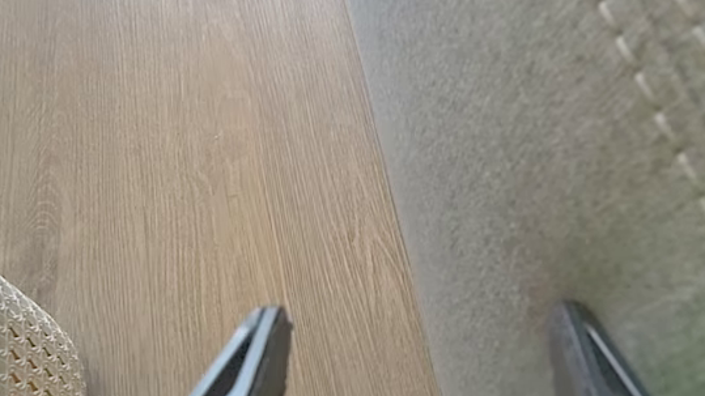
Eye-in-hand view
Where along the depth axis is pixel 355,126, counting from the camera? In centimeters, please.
48.1cm or so.
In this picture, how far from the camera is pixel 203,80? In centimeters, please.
Depth: 52.2cm.
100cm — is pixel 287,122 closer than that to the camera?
Yes.
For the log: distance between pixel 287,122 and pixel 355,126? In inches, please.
My estimate is 2.1in.
